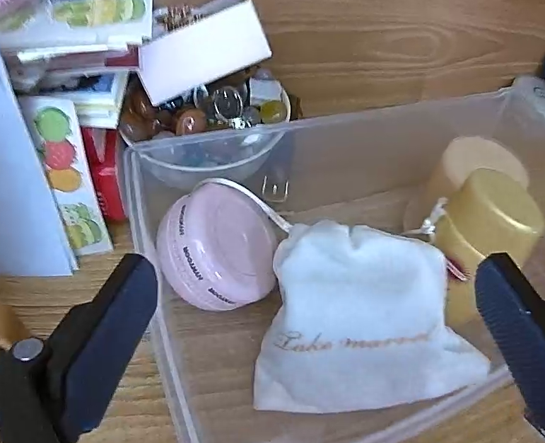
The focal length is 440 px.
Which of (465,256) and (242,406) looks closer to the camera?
(465,256)

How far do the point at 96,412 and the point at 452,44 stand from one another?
0.361 m

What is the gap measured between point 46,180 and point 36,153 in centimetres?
1.8

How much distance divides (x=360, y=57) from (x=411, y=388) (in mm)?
246

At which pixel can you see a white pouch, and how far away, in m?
(360,334), 0.176 m

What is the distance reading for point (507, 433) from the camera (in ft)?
0.637

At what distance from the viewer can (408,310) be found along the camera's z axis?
6.72 inches

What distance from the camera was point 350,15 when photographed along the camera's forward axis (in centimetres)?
28.6

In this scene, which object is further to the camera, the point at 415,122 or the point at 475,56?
the point at 475,56

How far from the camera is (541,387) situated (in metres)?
0.072

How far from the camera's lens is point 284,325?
18.6 centimetres

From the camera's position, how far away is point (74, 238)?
0.231 m

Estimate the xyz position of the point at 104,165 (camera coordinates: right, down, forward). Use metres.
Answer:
(-0.090, -0.027, 0.218)

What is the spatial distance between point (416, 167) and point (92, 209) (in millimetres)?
207

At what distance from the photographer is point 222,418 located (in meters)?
0.199

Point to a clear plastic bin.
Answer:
(204, 405)

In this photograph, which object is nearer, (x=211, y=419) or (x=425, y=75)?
(x=211, y=419)

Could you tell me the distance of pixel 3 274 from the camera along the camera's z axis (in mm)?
229

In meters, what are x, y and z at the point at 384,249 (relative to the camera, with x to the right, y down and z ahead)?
(0.045, 0.012, 0.174)

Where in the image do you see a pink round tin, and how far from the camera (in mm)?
[215, 242], 193 mm
